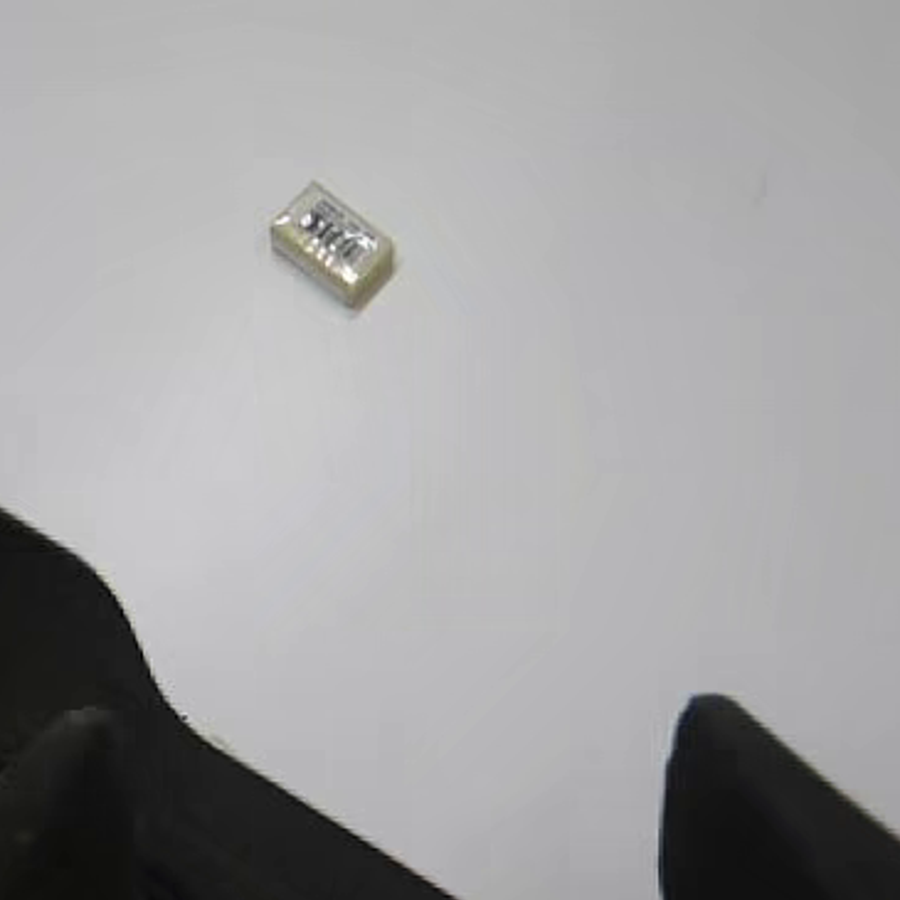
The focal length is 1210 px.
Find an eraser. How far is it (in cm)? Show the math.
Pixel: (331, 240)
Edge pixels: (287, 207), (382, 282)
Apparent size = √((382 − 287)² + (282 − 207)²) = 121 px
Physical size ≈ 3.5 cm
Distance = focal length × physical size ÷ apparent size = 1210 × 3.5 ÷ 121 = 35.0 cm
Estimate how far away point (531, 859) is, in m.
0.319
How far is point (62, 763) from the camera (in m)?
0.103
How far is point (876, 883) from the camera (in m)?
0.085
